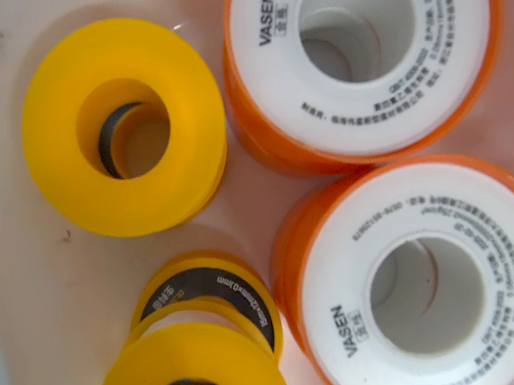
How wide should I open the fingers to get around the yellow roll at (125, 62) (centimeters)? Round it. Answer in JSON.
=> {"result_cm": 6}
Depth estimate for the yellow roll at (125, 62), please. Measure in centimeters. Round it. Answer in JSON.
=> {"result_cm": 11}
